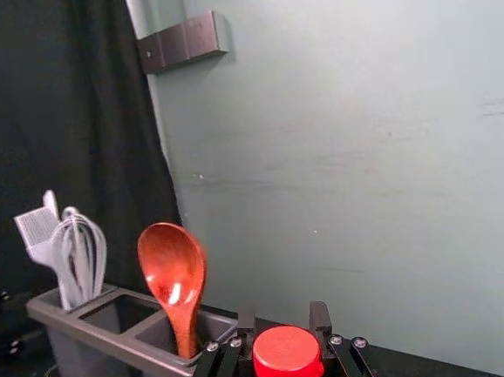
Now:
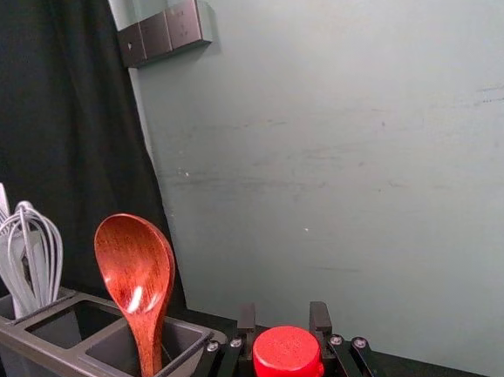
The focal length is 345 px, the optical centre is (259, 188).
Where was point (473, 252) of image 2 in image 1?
[472, 257]
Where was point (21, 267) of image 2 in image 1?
[68, 265]
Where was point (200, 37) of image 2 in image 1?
[217, 47]
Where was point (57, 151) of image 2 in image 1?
[80, 153]
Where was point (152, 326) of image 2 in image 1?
[188, 317]
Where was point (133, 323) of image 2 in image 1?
[172, 314]
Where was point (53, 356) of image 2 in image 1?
[107, 340]
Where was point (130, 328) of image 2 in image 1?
[168, 318]
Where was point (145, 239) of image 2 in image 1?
[182, 245]
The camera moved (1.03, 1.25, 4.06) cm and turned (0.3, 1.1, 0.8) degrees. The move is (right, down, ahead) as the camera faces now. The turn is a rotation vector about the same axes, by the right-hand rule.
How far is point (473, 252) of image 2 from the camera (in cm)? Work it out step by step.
Match in image 1: (472, 257)
Lens distortion: small
Without the rotation = (472, 257) rotated by (-0.3, -1.1, -0.8) degrees = (464, 255)
Disparity in x = 464 - 473 = -9 px, too small to triangulate
Depth by eye ≈ 59.7 cm
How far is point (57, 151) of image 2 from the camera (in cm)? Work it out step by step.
Match in image 1: (80, 153)
Lens distortion: small
Without the rotation = (80, 153) rotated by (-0.3, -1.1, -0.8) degrees = (71, 157)
Disparity in x = 71 - 57 = 14 px
Pixels from centre = 71 - 259 = -188 px
Depth = (focal length × move right - pixels from centre × move ahead) / disparity = (345 × 1.03 - (-188) × 4.06) / 14 = (355.35 - (-763.28)) / 14 = 1118.63 / 14 = 79.9 cm
